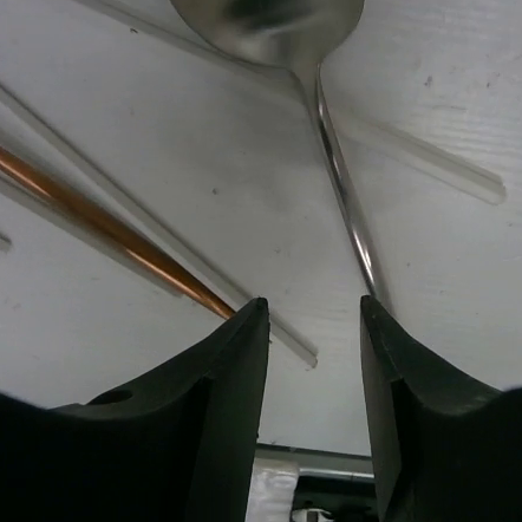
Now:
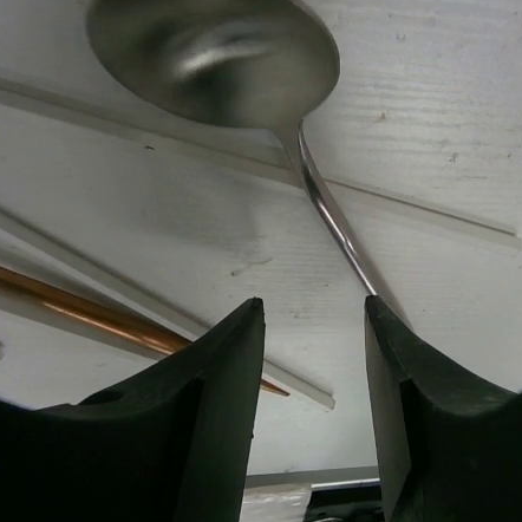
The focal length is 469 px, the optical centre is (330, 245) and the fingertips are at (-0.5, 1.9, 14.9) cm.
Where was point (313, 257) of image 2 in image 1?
[299, 187]
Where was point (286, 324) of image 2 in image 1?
[267, 259]
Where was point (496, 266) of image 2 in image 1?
[481, 219]
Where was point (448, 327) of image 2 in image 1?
[435, 290]
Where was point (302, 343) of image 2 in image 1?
[284, 285]
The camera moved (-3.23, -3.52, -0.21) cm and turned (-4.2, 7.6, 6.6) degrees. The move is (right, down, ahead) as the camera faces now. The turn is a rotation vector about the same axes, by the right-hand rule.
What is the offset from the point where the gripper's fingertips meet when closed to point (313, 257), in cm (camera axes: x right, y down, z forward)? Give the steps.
Match in image 1: (299, 187)
Lens distortion: small
With the camera's turn undone = (299, 187) rotated by (4.2, -7.6, -6.6) degrees = (226, 158)
Shift in y = 158 - 257 = -99 px
Pixels from centre = 158 - 245 = -87 px
Depth = (focal length · move down - pixels from centre · move ahead) / shift = (469 · (-3.52) - (-87) · (-0.21)) / (-99) = (-1650.88 - 18.27) / (-99) = -1669.15 / (-99) = 16.9 cm
Right of the camera = (x - centre x) · depth / focal length = (313 - 330) · 16.9 / 469 = -0.6 cm
Down from the camera = (y - centre y) · depth / focal length = (257 - 245) · 16.9 / 469 = 0.4 cm
Offset = (right, down, depth) - fingertips = (-0.6, 0.4, 16.9) - (-0.5, 1.9, 14.9) = (-0.1, -1.5, 2.0) cm
Between the fingers? no
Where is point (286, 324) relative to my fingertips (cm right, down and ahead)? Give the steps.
Match in image 1: (267, 259)
Lens distortion: small
With the camera's turn undone = (267, 259) rotated by (4.2, -7.6, -6.6) degrees = (202, 236)
Shift in y = 236 - 324 = -88 px
Pixels from centre = 236 - 245 = -9 px
Depth = (focal length · move down - pixels from centre · move ahead) / shift = (469 · (-3.52) - (-9) · (-0.21)) / (-88) = (-1650.88 - 1.89) / (-88) = -1652.77 / (-88) = 18.8 cm
Right of the camera = (x - centre x) · depth / focal length = (286 - 330) · 18.8 / 469 = -1.8 cm
Down from the camera = (y - centre y) · depth / focal length = (324 - 245) · 18.8 / 469 = 3.2 cm
Offset = (right, down, depth) - fingertips = (-1.8, 3.2, 18.8) - (-0.5, 1.9, 14.9) = (-1.3, 1.3, 3.9) cm
Between the fingers? no
